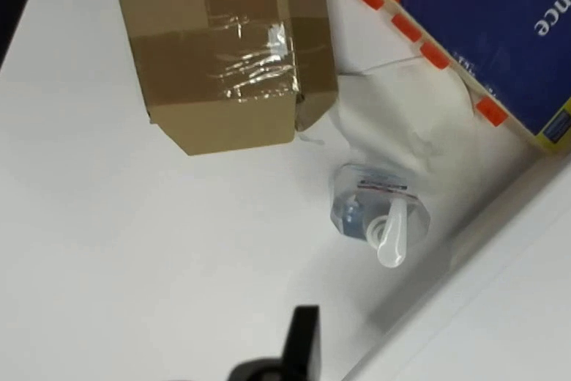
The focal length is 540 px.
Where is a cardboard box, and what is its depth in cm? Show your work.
Position in the image: (232, 56)
Edges: (139, 79), (332, 56)
Apparent span = √((332 − 139)² + (79 − 56)²) = 194 px
True span ≈ 14.4 cm
Depth = focal length × true span ÷ apparent span = 540 × 14.4 ÷ 194 = 40.1 cm
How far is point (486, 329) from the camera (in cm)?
42.6
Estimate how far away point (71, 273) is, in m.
0.499
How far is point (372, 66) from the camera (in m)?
0.455
